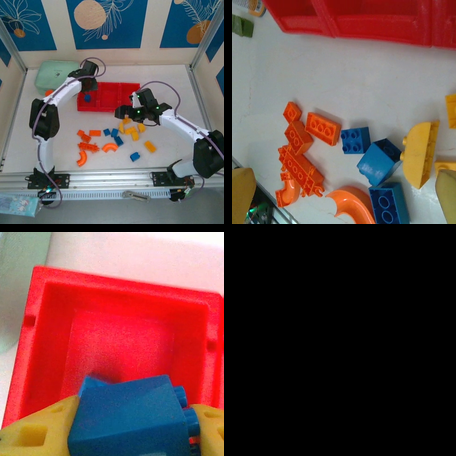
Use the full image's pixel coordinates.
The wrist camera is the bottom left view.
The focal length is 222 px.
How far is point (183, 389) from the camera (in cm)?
8.6
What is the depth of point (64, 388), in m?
0.198
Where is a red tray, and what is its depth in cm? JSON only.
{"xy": [124, 292], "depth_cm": 13.7}
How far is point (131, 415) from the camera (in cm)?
7.2
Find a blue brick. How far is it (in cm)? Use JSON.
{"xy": [127, 421], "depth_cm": 7.0}
